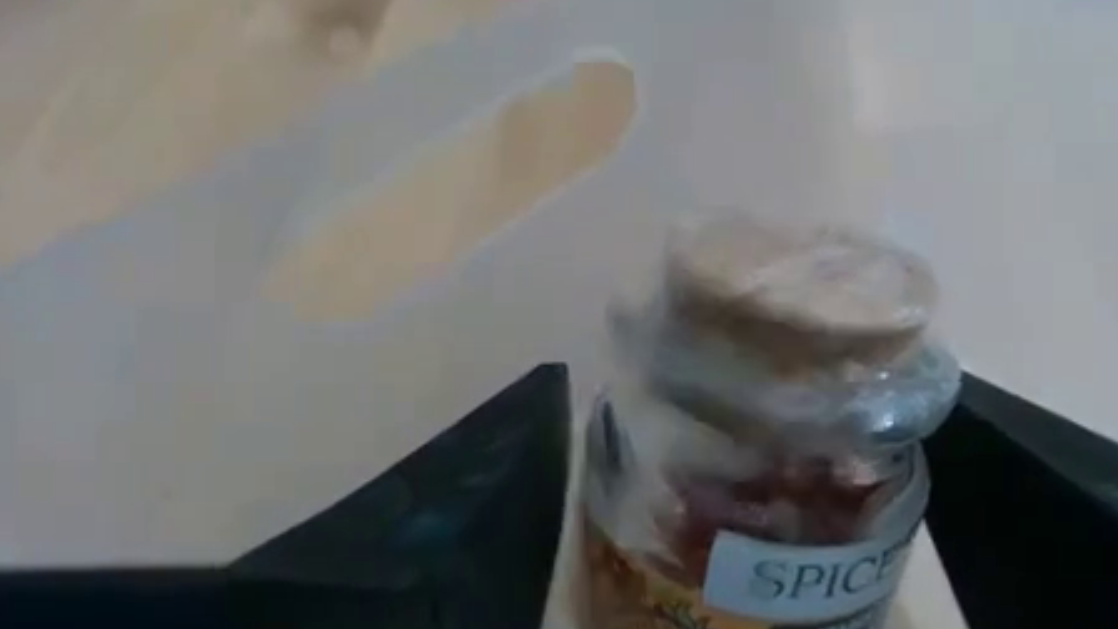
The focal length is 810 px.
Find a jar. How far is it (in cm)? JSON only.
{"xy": [779, 395], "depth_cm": 7.8}
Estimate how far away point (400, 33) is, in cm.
24.6
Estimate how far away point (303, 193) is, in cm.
20.4
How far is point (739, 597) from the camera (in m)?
0.082
